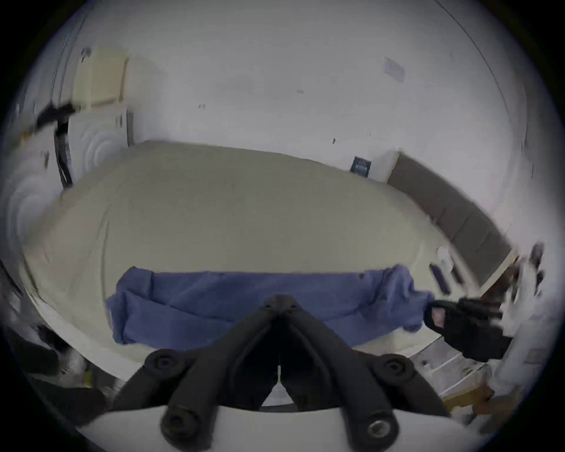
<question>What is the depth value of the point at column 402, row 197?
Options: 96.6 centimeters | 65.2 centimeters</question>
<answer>96.6 centimeters</answer>
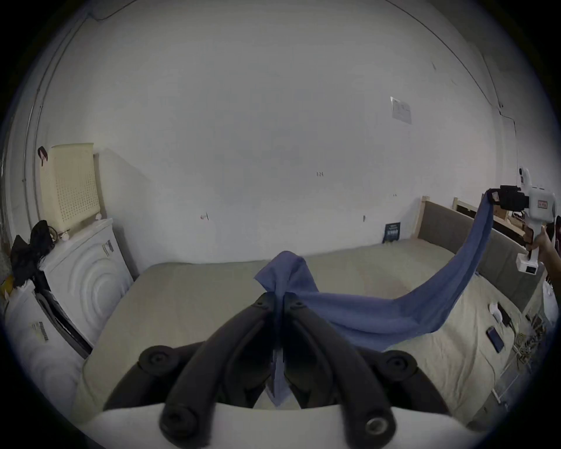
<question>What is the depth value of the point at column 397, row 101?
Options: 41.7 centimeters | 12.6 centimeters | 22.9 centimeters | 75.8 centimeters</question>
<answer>75.8 centimeters</answer>
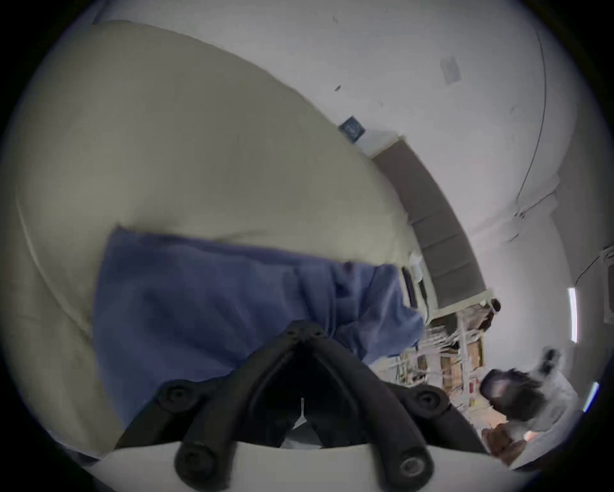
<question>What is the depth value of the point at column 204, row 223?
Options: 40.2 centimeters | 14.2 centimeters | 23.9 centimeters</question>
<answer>14.2 centimeters</answer>
